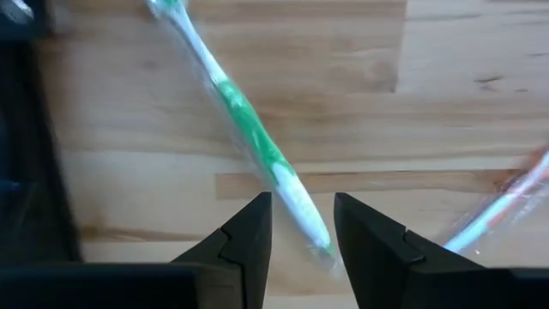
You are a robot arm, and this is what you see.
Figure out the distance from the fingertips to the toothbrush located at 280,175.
approximately 4.7cm

